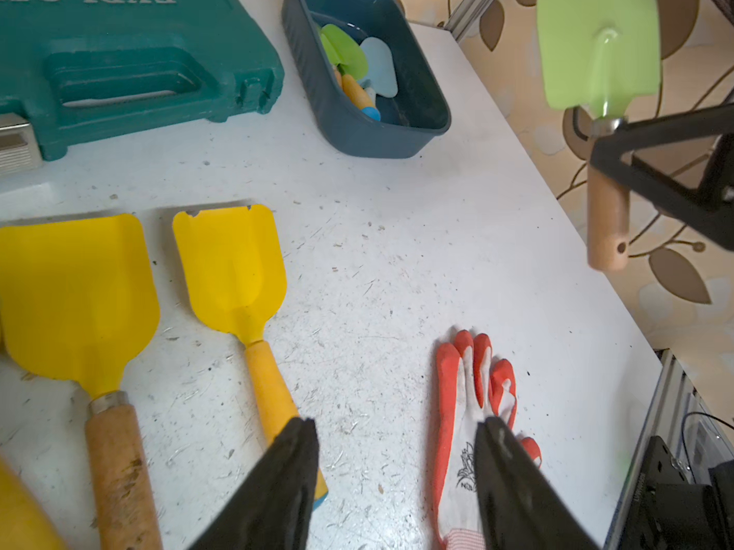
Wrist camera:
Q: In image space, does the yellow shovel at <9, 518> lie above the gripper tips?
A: no
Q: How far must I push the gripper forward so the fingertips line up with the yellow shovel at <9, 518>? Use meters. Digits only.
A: 0.023
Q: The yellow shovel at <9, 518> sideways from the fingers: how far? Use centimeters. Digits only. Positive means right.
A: -17.3
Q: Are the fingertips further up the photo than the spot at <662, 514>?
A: yes
